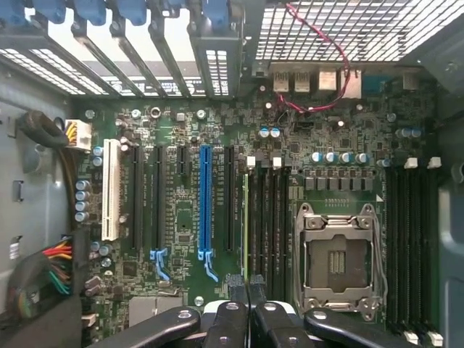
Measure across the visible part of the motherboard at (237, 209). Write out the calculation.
Actual size ~ 27.1 cm
Edges: (78, 218), (388, 202)
Apparent size = sqrt((388 - 78)**2 + (218 - 202)**2) = 310 px
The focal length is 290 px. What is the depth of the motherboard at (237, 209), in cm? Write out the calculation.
Distance from the camera = focal length * actual size / apparent size = 290 * 27.1 / 310 = 25.4 cm
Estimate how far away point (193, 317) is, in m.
0.088
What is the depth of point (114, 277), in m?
0.250
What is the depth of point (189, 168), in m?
0.253
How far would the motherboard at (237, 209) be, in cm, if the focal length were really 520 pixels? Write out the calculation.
Distance from the camera = focal length * actual size / apparent size = 520 * 27.1 / 310 = 45.5 cm
